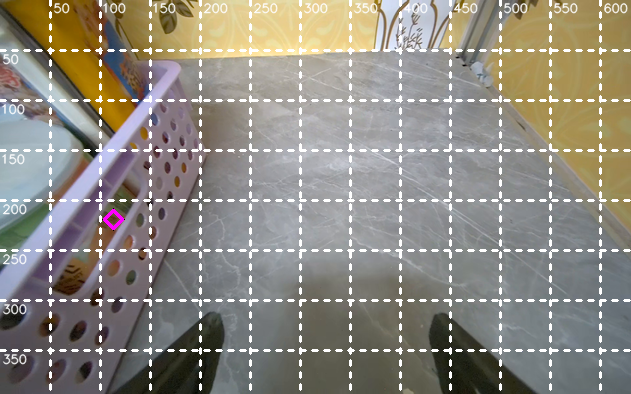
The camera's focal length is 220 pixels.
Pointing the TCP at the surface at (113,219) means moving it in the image up.
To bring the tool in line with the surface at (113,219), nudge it left.
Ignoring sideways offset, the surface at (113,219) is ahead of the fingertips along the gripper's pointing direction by 43 mm.
